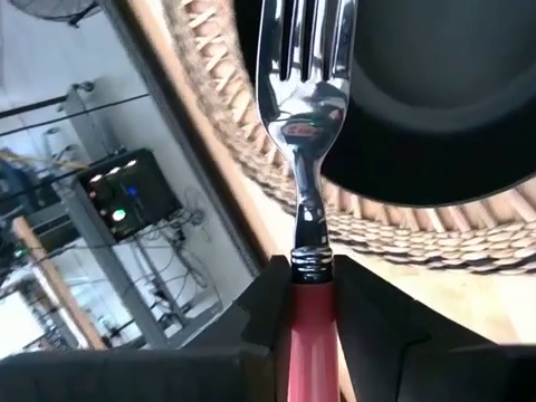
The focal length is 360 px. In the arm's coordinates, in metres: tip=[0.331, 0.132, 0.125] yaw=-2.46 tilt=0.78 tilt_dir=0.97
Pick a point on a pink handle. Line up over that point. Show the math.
Pink handle: pixel (313, 341)
Spot straight below the gripper: (424, 177)
Error right in the picture ≈ 0.015 m, after correcting for the viewing angle (in raw pixels, the point is left of the landing spot)
Error up in the picture ≈ -0.005 m
Picture right, in the arm's axes = (cos(yaw), sin(yaw)) = (cos(-2.46), sin(-2.46)) = (-0.777, -0.630)
Picture up, in the arm's axes = (-sin(yaw), cos(yaw)) = (0.630, -0.777)
Move = error right × picture right + error up × picture up = 0.015 × (-0.777, -0.630) + (-0.005) × (0.630, -0.777) = (-0.015, -0.006) m
Target = tip + move = (0.331, 0.132) + (-0.015, -0.006) = (0.316, 0.126) m
Distance to move = √((-0.015)² + (-0.006)²) = 0.016 m
Already lined up (within 0.02 m)? 0.016 < 0.02, so yes
